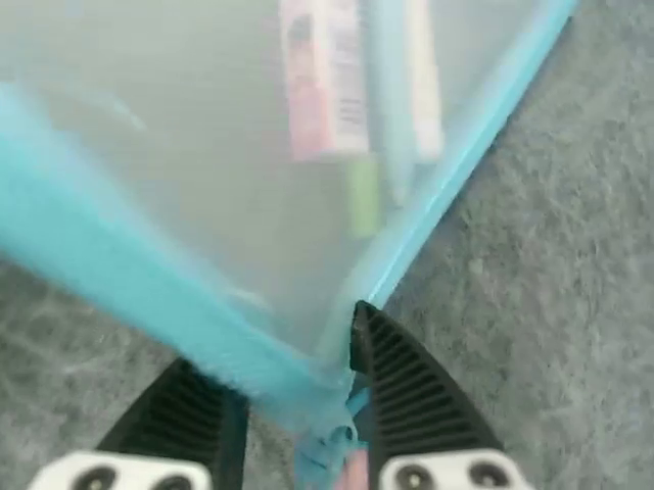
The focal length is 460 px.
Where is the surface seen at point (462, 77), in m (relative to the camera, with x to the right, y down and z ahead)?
(0.046, -0.063, 0.172)

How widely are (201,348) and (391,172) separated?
9.3 cm

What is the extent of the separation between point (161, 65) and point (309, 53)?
47 millimetres

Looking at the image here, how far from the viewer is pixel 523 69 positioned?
0.176 m

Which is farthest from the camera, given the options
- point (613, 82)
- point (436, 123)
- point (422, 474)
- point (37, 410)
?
point (613, 82)

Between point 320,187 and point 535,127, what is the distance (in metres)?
0.094

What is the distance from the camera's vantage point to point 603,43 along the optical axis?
19.2 centimetres

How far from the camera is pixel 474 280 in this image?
0.178m

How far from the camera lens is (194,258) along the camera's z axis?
0.141m

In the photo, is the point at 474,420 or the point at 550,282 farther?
the point at 550,282

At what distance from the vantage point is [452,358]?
0.176 metres

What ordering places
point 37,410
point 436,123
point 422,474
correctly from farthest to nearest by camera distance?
point 436,123
point 37,410
point 422,474

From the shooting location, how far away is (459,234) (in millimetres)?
176

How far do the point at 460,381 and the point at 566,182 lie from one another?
9.1cm

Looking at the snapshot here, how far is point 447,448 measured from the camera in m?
0.082

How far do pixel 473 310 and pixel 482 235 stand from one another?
29 millimetres

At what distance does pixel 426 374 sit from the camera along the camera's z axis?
100 millimetres

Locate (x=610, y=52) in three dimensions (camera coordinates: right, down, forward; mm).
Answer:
(114, -81, 193)

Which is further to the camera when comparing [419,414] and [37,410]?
[37,410]

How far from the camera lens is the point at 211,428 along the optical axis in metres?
0.085

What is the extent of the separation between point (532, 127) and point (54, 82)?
0.167m

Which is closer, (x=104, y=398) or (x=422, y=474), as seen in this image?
(x=422, y=474)

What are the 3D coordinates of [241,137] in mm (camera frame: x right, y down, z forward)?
(-30, -34, 147)
